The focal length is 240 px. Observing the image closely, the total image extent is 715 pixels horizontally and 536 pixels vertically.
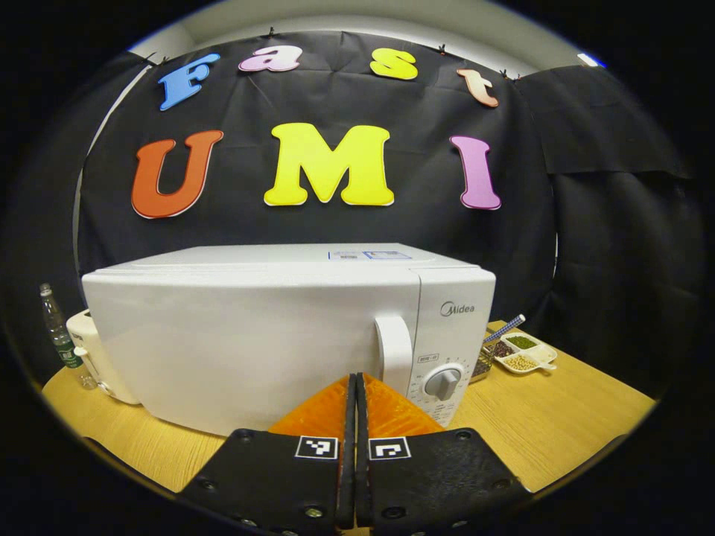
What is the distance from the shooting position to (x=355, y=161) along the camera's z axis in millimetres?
562

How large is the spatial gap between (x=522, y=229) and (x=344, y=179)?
0.60 m

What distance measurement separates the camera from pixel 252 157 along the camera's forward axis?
0.51m

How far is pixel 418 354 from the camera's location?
16.3 cm

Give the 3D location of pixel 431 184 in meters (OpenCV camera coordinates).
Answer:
(0.202, -0.258, 0.592)

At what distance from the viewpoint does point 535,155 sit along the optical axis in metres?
0.63

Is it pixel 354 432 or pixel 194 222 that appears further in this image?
pixel 194 222

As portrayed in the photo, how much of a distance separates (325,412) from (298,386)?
0.07m

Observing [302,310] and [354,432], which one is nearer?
[354,432]

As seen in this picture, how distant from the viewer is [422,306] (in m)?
0.16

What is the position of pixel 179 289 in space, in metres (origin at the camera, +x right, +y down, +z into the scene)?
(-0.120, 0.016, 0.127)

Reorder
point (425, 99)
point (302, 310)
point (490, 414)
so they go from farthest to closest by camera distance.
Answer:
point (425, 99) > point (490, 414) > point (302, 310)

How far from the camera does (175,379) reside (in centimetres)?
13.5

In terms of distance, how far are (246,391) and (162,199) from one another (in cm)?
61.9

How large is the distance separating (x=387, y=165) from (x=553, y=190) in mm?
685

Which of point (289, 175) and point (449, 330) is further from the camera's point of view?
point (289, 175)

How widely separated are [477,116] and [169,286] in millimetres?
967

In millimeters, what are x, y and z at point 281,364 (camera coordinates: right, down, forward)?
(-53, 76, 148)

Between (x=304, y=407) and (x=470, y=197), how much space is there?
0.69 meters

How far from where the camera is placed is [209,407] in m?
0.14

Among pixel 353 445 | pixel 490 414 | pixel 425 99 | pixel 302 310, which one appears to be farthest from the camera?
pixel 425 99

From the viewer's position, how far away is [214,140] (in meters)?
0.47

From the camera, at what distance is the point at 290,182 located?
21.19 inches
